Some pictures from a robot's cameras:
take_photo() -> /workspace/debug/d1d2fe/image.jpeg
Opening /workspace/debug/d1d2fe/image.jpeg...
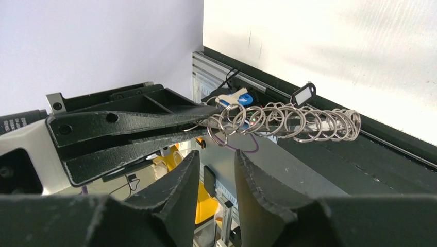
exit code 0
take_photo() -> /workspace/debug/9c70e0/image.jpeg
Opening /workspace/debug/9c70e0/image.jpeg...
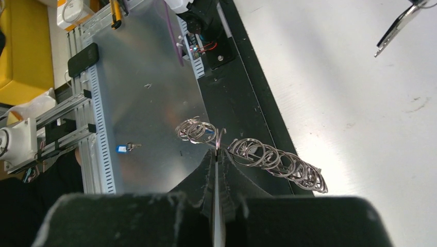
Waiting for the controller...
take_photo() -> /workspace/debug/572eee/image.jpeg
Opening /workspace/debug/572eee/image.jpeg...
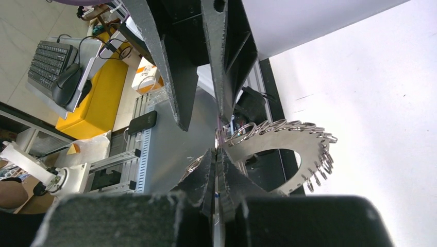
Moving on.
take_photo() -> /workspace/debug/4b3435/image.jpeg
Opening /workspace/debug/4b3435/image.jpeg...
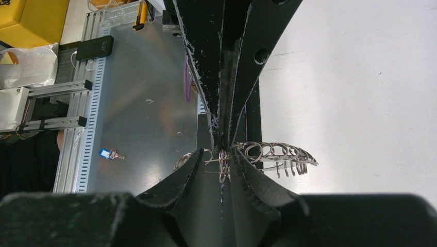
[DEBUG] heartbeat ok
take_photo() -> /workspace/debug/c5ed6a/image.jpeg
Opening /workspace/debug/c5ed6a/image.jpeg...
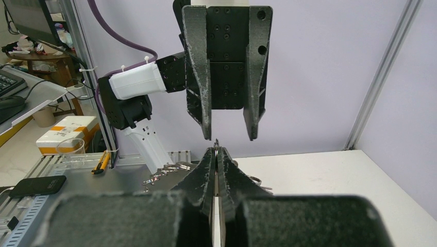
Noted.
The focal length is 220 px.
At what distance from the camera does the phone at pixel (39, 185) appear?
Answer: approx. 73.2 centimetres
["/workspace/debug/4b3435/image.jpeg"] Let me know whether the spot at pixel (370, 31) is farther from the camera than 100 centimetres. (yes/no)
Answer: no
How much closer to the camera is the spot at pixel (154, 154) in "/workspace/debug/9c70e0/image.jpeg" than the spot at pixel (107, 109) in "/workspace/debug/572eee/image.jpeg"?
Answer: 187.0 centimetres
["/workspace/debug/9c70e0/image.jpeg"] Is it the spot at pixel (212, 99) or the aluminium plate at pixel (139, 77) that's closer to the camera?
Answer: the spot at pixel (212, 99)
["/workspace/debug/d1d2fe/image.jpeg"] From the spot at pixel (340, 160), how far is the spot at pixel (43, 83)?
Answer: approx. 72.5 centimetres
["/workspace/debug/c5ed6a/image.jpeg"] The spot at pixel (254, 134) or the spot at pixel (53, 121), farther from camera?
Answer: the spot at pixel (53, 121)
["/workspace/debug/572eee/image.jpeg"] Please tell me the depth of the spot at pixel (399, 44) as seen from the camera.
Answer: approx. 57.5 centimetres
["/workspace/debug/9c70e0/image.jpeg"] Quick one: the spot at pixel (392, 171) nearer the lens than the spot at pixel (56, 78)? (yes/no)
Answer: yes
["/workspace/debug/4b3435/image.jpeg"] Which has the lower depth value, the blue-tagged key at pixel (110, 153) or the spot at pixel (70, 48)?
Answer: the blue-tagged key at pixel (110, 153)
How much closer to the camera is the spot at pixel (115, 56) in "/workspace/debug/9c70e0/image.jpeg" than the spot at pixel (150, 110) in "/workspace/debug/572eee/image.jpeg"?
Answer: 21.9 centimetres
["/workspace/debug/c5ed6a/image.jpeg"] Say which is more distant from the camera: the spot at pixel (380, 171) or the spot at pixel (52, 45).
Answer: the spot at pixel (380, 171)
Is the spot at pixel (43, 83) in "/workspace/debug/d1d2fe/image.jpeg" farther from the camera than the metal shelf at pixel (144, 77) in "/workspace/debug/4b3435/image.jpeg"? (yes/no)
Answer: no
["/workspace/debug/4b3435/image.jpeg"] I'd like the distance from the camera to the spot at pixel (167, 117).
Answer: approx. 62.0 centimetres
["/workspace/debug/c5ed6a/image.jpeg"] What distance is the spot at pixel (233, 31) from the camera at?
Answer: approx. 21.9 centimetres
